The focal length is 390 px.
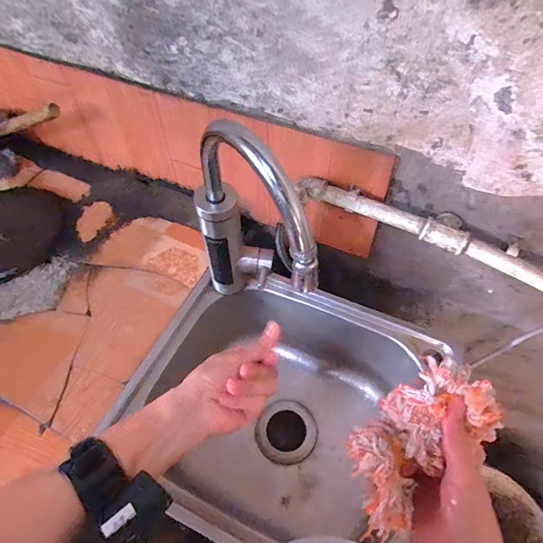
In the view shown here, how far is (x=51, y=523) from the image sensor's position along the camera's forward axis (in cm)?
28.4

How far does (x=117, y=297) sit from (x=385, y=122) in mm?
462

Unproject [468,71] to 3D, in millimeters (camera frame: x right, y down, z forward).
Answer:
(193, -196, 384)

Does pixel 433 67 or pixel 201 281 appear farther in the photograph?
pixel 201 281

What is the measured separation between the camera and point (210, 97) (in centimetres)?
54.0

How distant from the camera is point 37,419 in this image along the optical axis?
1.727 feet

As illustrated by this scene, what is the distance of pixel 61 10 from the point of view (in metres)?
0.493

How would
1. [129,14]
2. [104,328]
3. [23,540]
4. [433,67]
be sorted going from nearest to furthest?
[23,540]
[433,67]
[129,14]
[104,328]

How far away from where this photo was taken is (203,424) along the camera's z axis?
35.7cm

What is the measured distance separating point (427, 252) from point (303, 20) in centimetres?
36.6

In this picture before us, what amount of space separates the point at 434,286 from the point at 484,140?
26.9 cm

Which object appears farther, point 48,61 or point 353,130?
point 48,61

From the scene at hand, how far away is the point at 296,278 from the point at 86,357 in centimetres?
37.8

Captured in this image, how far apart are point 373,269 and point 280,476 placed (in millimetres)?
372

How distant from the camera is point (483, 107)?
40.4 centimetres

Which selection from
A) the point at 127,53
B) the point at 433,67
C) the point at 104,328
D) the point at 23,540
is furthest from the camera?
the point at 104,328

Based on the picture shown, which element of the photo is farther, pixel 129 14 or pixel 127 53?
pixel 127 53

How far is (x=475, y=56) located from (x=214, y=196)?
301 mm

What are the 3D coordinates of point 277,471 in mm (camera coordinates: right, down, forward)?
(10, 327, 636)

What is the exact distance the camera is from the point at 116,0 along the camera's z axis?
46.8cm

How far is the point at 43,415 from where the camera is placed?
0.528 metres

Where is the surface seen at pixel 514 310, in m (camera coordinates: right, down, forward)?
(0.373, 0.060, 0.598)

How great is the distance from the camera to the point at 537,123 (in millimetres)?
392
